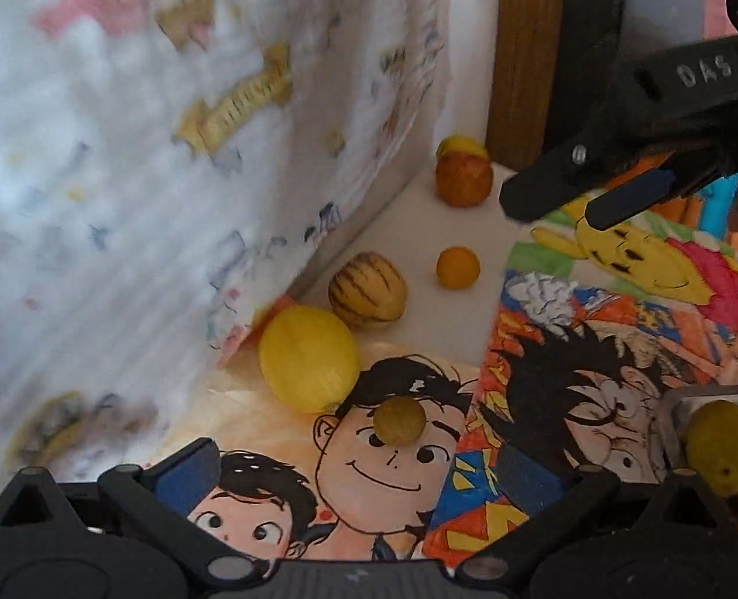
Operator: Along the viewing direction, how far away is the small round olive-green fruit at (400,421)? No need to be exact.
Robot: 22 centimetres
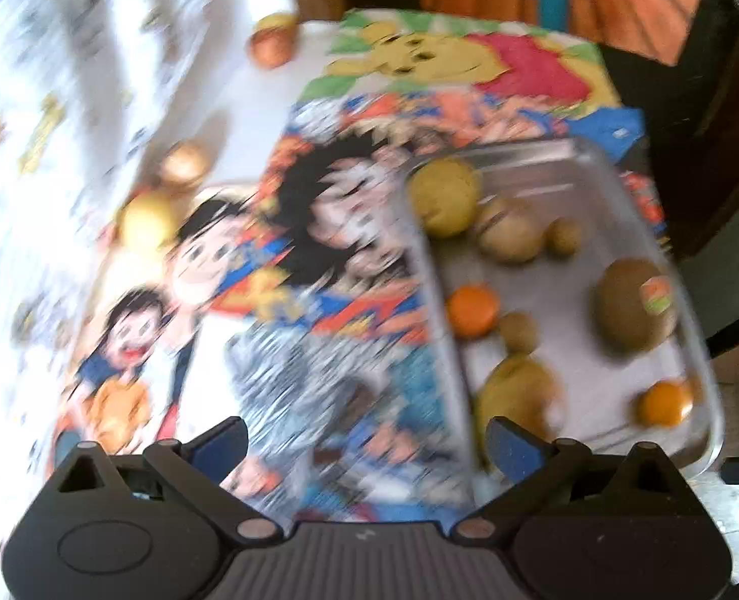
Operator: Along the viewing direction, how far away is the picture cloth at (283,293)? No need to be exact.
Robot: 28 centimetres
